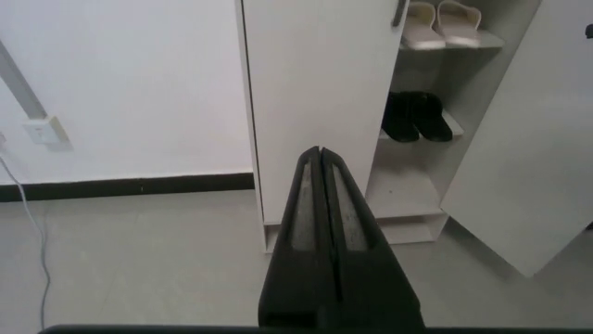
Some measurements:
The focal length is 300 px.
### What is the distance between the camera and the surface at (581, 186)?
55.5 cm

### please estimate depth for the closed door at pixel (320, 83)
54.6 cm

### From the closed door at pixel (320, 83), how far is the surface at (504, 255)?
62.4 cm

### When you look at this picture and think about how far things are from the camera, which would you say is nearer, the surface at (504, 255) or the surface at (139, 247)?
the surface at (504, 255)

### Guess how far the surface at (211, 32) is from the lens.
75.2 cm

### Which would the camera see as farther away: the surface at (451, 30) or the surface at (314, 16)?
the surface at (451, 30)

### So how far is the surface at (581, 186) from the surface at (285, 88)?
57.7 cm

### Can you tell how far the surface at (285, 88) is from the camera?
54.4 cm

